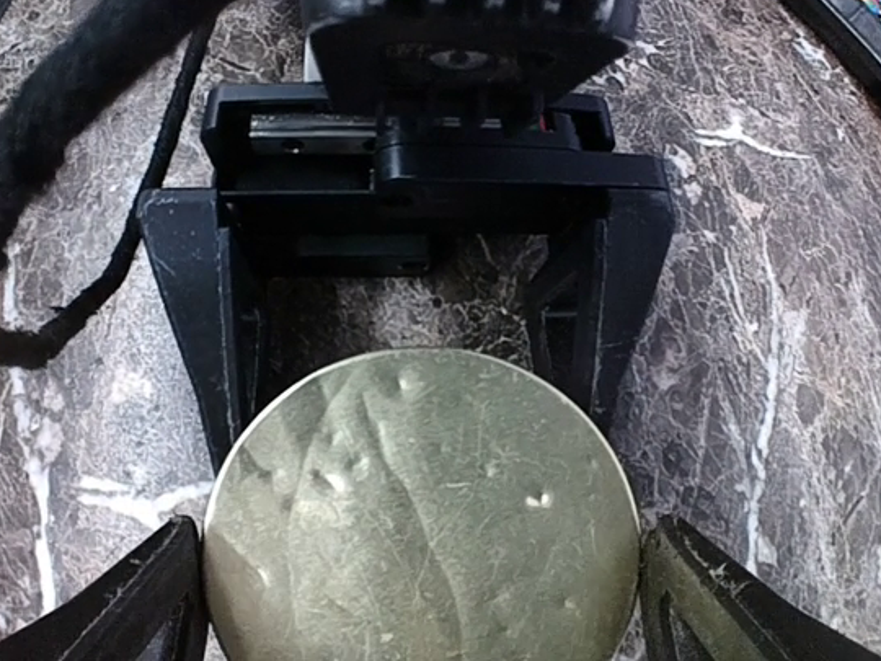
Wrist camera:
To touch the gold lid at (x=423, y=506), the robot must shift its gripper 0.0 centimeters left, 1.0 centimeters up and 0.4 centimeters forward.
